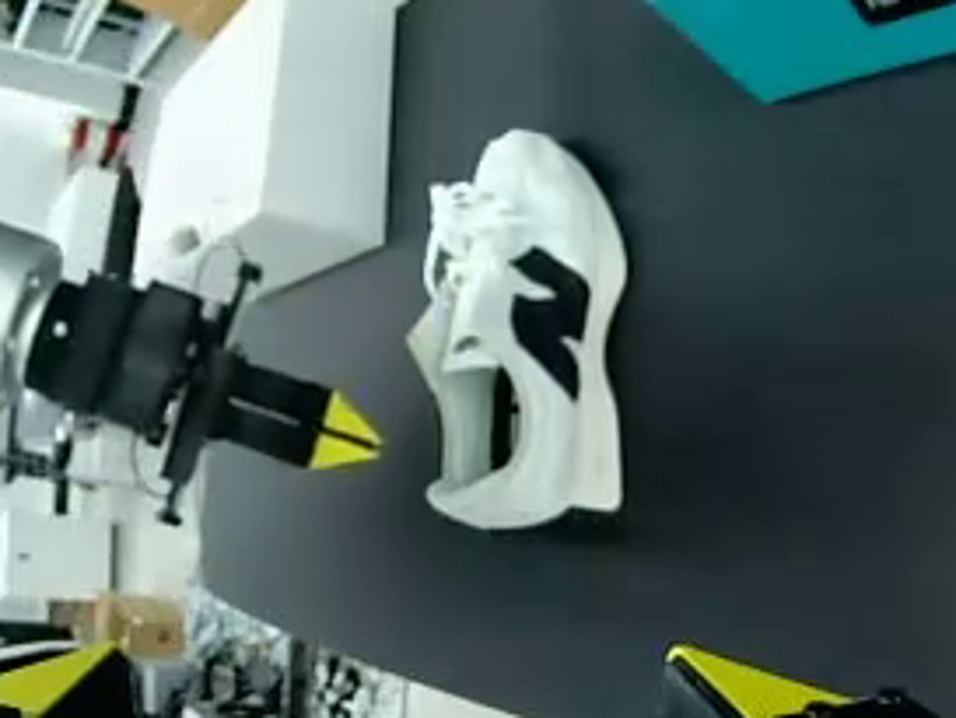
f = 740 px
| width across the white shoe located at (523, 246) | 5.1 inches |
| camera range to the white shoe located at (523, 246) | 18.9 inches |
